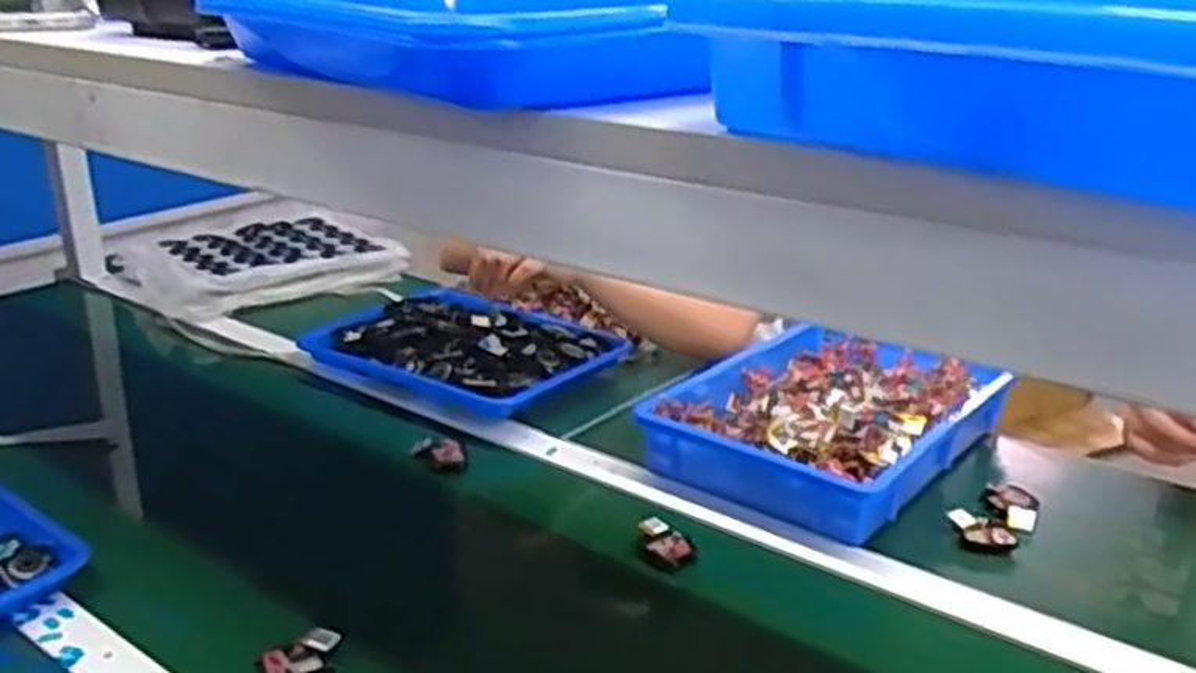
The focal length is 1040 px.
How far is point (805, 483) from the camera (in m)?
0.996
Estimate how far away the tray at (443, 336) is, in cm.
120.7
